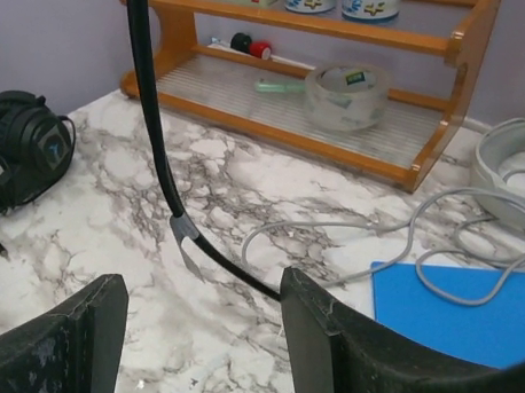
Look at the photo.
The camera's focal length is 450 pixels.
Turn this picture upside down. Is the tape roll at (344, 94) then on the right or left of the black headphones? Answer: left
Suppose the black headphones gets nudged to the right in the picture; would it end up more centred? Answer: yes
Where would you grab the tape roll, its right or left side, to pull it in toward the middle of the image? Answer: left
